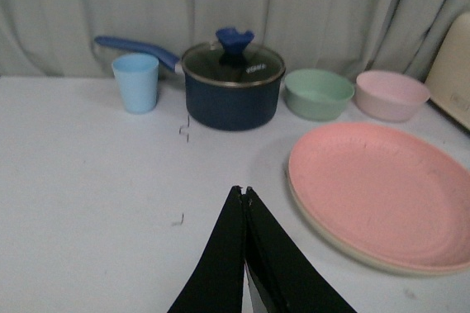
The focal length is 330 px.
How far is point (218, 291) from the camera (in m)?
0.062
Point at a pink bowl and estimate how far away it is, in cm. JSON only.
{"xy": [391, 90], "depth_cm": 61.7}
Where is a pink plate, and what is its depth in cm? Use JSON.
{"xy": [384, 195], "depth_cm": 41.4}
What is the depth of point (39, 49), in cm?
61.9
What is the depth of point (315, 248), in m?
0.353
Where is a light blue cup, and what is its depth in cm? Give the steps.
Position in the image: (138, 86)
Edges: (135, 54), (135, 113)
Size in the image = 113 - 54 = 59 px
Physical size ≈ 10.3 cm
Depth = focal length × physical size / size in the image = 330 × 10.3 / 59 = 57.6 cm
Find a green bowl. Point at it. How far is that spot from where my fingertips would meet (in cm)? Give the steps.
Where the fingertips would meet: pixel (234, 189), depth ≈ 10.2 cm
Green bowl: pixel (318, 93), depth ≈ 62.2 cm
Forward = object depth - fingertip depth = 62.2 - 10.2 = 52.0 cm
Right of the fingertips ≈ 20.4 cm
Down from the fingertips ≈ -7.1 cm
Total distance = √(forward² + right² + down²) = √(52.0² + 20.4² + (-7.1)²) = 56.3 cm
